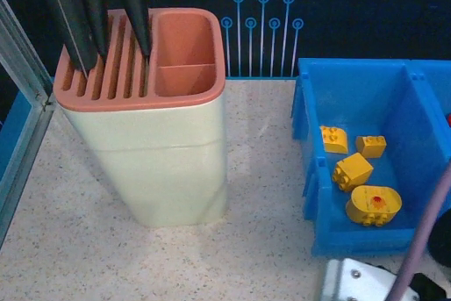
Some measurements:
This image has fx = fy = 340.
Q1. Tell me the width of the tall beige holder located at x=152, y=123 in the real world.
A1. About 11.9 centimeters across.

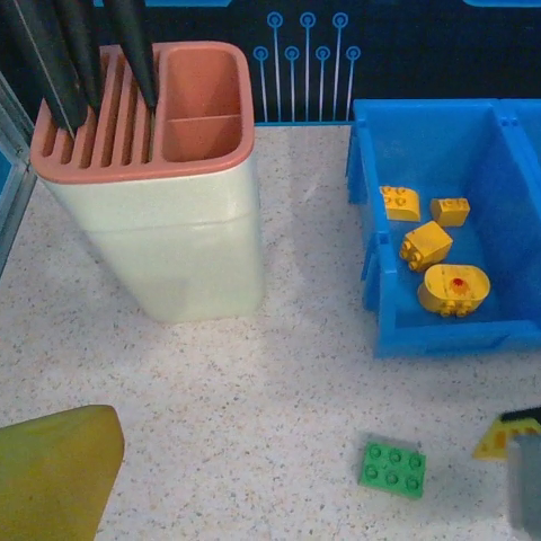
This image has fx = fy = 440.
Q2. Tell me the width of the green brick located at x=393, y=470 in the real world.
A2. About 3.2 centimeters across.

